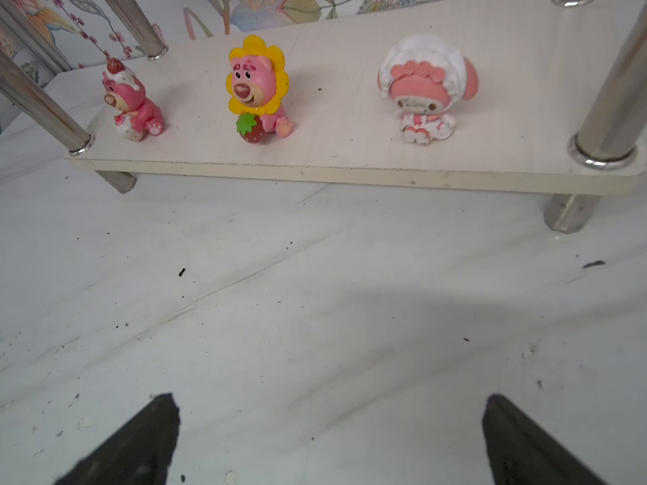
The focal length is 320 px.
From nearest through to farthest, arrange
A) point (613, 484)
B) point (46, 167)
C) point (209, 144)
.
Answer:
point (613, 484) → point (209, 144) → point (46, 167)

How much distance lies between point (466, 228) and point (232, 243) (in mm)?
210

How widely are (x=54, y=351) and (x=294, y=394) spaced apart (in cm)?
24.5

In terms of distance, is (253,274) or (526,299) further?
(253,274)

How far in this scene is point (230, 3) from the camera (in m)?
0.528

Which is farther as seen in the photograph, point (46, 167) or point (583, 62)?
point (46, 167)

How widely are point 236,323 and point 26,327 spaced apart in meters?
0.239

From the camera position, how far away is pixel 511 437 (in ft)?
0.268

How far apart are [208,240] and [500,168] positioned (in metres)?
0.259

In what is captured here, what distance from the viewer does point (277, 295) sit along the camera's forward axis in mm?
265

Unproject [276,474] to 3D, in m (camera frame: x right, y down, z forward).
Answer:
(-0.030, 0.137, 0.204)

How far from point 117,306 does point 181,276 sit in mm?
68

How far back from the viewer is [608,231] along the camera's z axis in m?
0.215

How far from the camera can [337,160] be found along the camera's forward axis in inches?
9.00

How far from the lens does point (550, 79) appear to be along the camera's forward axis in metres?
0.207

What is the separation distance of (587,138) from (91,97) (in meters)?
0.713

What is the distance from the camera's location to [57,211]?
414mm

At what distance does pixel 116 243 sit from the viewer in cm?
35.2

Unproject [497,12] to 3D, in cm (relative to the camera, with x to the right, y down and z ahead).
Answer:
(14.8, -18.3, 25.9)

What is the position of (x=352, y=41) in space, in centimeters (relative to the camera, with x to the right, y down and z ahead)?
(2.8, -18.2, 29.9)

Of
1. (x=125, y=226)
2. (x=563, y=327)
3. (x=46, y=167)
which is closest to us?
(x=563, y=327)

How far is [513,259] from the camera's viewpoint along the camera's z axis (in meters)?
0.225
